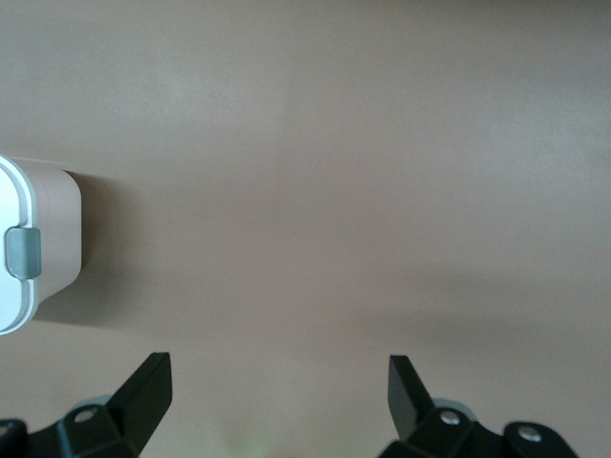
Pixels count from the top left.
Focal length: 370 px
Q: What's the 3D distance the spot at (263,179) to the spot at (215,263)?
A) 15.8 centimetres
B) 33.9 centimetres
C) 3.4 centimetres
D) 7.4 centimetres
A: A
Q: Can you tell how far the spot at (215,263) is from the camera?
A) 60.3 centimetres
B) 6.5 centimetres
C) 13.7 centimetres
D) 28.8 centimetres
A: A
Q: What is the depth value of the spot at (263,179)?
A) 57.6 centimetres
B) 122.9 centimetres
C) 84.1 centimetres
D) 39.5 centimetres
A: A
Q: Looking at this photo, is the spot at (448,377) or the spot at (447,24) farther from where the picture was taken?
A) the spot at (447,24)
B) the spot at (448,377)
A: B
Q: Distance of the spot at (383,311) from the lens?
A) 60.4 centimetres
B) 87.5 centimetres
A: A
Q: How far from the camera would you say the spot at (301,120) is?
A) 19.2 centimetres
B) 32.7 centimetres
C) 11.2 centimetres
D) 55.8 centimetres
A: D
